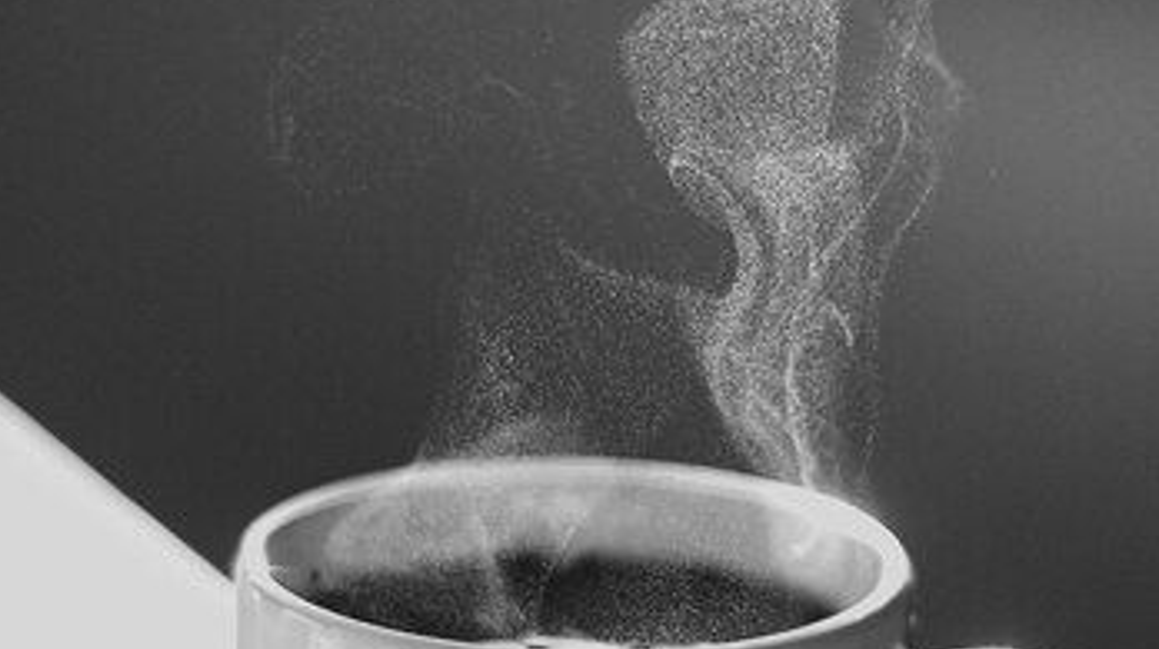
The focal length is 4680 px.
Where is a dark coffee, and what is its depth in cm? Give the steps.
Pixel: (564, 600)
Edge pixels: (278, 574), (830, 607)
Apparent size = √((830 − 278)² + (607 − 574)²) = 553 px
Physical size ≈ 6.9 cm
Depth = focal length × physical size / apparent size = 4680 × 6.9 / 553 = 58.4 cm
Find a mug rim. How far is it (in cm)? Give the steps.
Pixel: (581, 474)
Edge pixels: (241, 547), (907, 560)
Apparent size = √((907 − 241)² + (560 − 547)²) = 666 px
Physical size ≈ 8.2 cm
Depth = focal length × physical size / apparent size = 4680 × 8.2 / 666 = 57.6 cm
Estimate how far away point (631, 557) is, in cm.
58.9
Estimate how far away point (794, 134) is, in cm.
58.7
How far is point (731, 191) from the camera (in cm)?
58.8
